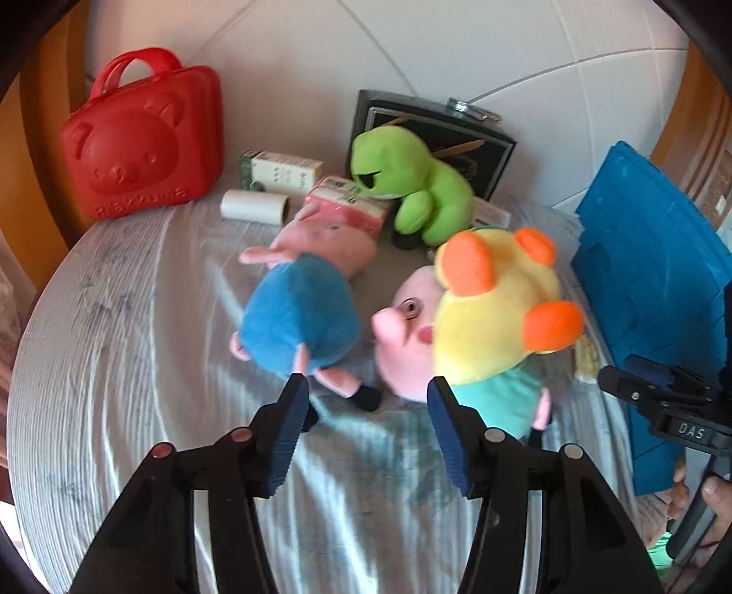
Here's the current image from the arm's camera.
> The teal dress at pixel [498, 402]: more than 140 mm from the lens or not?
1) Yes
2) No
1)
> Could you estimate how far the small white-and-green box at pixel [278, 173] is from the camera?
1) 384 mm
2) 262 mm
1)
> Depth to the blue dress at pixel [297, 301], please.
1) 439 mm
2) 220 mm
2)
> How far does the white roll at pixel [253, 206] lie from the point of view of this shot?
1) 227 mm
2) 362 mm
2)
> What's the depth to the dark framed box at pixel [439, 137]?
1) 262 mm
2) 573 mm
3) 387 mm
3)
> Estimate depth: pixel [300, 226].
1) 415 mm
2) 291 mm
2)
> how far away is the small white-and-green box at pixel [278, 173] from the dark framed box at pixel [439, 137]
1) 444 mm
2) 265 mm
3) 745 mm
2)
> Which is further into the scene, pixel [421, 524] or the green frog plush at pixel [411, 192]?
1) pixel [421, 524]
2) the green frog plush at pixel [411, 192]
2)
